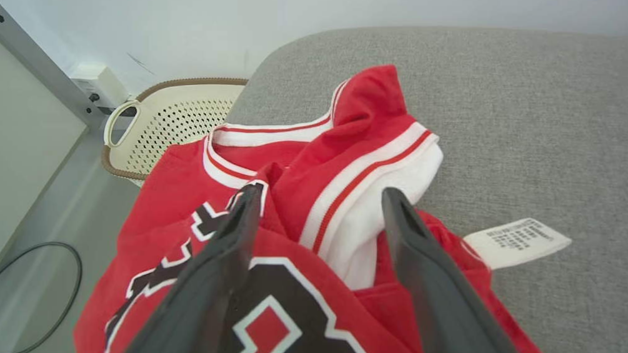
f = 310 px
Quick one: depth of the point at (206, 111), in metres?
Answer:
I'd say 0.624 metres.
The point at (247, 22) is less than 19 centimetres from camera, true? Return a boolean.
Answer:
False
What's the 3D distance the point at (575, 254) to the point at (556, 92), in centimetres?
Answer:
About 11.9 centimetres.
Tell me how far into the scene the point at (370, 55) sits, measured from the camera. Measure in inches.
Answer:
10.0 inches.
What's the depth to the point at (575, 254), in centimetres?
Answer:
I'd estimate 13.3 centimetres.
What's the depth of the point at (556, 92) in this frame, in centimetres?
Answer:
19.6 centimetres, roughly.
